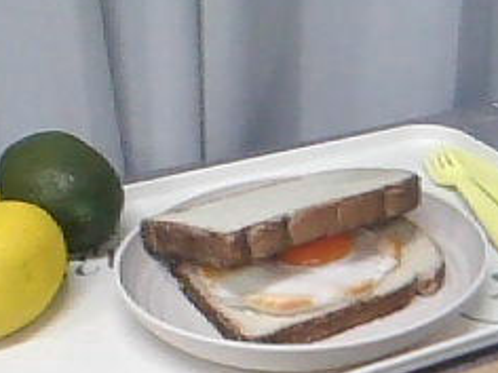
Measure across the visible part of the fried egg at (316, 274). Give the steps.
Physical size ≈ 10.1 cm
Opposite edges: (218, 297), (399, 255)
Apparent size = √((399 − 218)² + (297 − 255)²) = 186 px
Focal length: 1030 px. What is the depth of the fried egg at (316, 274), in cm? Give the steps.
Depth = focal length × physical size / apparent size = 1030 × 10.1 / 186 = 55.9 cm
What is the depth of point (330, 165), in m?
0.717
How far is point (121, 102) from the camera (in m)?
0.717
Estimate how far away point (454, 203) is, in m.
0.652
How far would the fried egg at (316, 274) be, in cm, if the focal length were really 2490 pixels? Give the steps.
Depth = focal length × physical size / apparent size = 2490 × 10.1 / 186 = 135.2 cm
